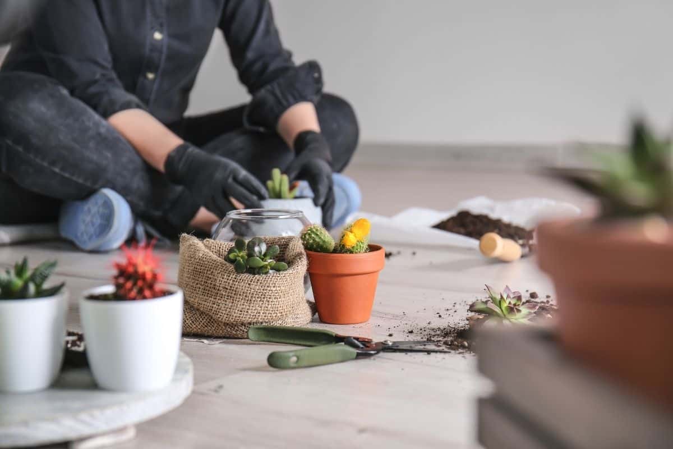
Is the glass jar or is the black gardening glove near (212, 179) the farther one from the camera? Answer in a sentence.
I'd go with the black gardening glove.
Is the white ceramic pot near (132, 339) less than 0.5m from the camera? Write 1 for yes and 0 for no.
0
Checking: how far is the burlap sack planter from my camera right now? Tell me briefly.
Somewhere near 1.17m.
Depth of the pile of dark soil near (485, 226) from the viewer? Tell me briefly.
Depth: 1.81m.
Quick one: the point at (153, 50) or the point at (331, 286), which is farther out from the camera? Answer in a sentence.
It would be the point at (153, 50).
